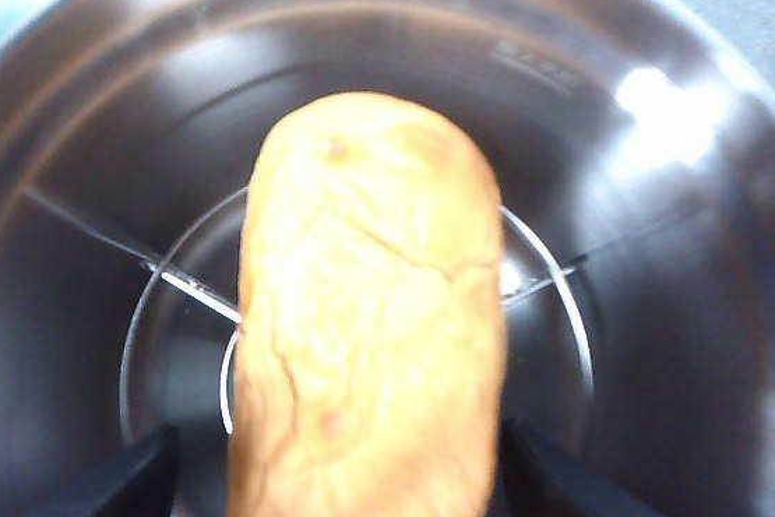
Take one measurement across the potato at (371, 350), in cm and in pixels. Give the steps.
Real size ≈ 4.5 cm
Edge pixels: (237, 343), (506, 358)
Apparent size = √((506 − 237)² + (358 − 343)²) = 269 px
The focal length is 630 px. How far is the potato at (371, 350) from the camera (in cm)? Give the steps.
Depth = focal length × real size / apparent size = 630 × 4.5 / 269 = 10.5 cm
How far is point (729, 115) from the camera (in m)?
0.110
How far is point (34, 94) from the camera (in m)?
0.109
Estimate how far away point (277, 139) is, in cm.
11.1
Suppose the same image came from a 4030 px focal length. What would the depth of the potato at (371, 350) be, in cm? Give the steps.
Depth = focal length × real size / apparent size = 4030 × 4.5 / 269 = 67.4 cm
